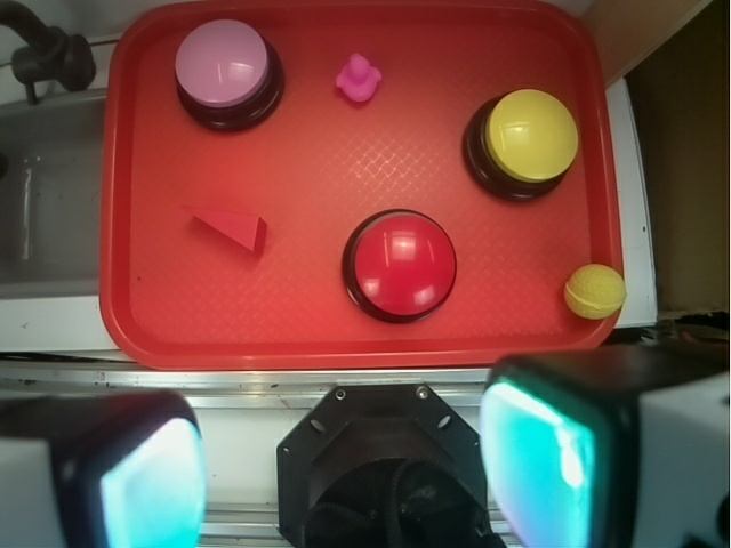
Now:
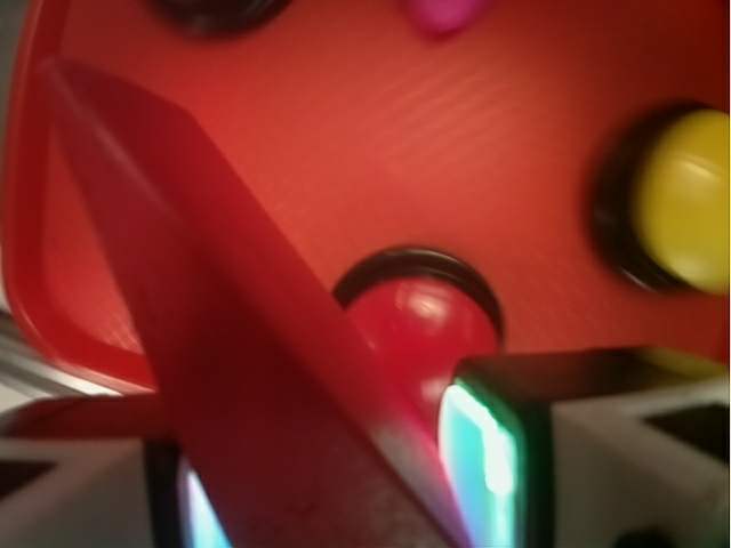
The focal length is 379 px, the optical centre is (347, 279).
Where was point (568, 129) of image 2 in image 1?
[446, 137]
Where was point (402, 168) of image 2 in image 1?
[362, 180]
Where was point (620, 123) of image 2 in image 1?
[473, 126]
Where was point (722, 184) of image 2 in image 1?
[533, 130]
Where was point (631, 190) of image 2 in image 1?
[489, 153]
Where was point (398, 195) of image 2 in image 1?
[364, 196]
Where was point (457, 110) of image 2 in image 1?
[383, 142]
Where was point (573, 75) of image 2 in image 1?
[439, 109]
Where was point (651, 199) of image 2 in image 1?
[499, 151]
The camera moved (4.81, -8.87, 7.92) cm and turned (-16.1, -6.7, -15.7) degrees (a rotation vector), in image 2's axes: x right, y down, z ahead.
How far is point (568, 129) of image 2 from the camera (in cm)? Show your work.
Match in image 1: (446, 137)
Lens distortion: too large to triangulate
Estimated depth ≈ 15.9 cm
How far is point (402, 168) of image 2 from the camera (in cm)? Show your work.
Match in image 1: (362, 180)
Lens distortion: small
Without the rotation = (362, 180) rotated by (16.1, 6.7, 15.7) degrees = (457, 68)
Parallax in y = 68 - 168 = -100 px
Pixels from centre = 68 - 279 = -211 px
Depth = (focal length · move down - pixels from centre · move ahead) / parallax = (379 · (-8.87) - (-211) · 7.92) / (-100) = (-3361.73 - (-1671.12)) / (-100) = -1690.61 / (-100) = 16.9 cm
